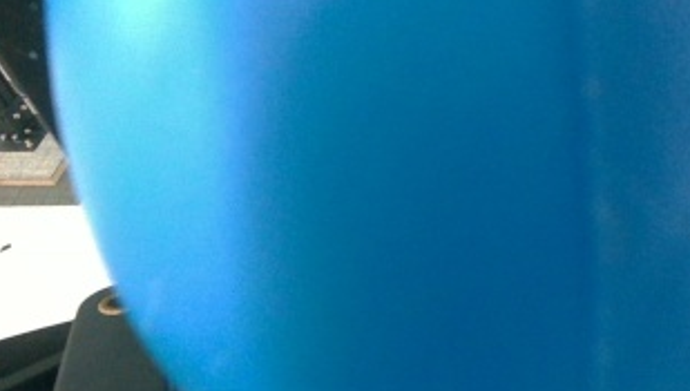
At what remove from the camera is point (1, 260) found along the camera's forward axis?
45.10 inches

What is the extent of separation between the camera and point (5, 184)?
1327mm

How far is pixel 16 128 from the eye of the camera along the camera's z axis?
4.823ft

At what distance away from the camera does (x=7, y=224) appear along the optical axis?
1224 millimetres

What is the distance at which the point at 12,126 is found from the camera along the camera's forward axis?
1472 mm

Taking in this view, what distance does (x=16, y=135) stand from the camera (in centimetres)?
146.7
